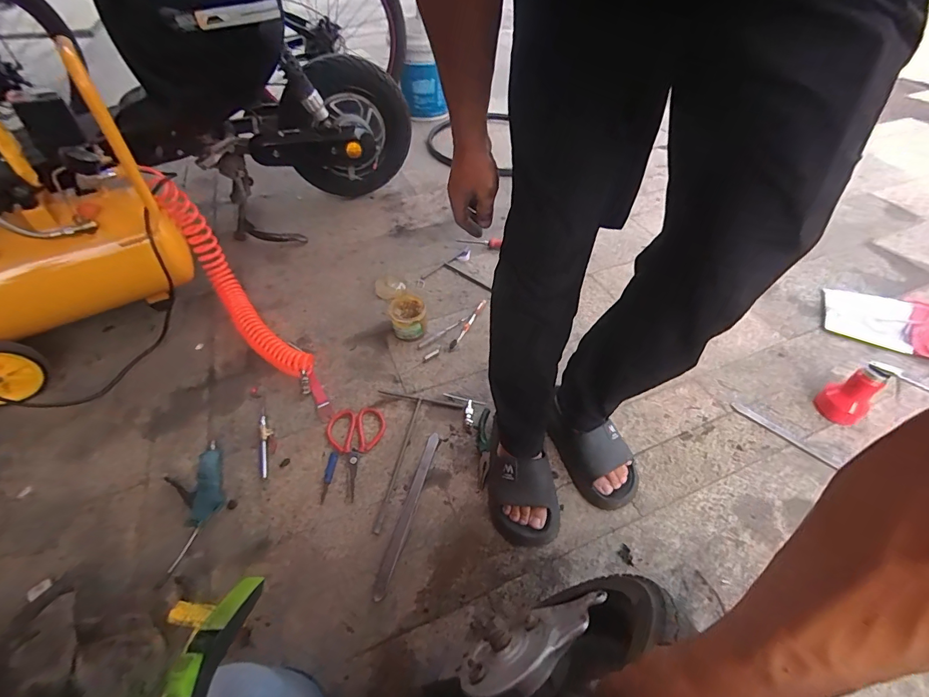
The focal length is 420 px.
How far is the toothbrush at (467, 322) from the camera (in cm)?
104.7
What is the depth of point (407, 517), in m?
0.742
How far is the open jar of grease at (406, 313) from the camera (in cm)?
101.6
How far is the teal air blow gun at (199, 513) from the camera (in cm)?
72.9
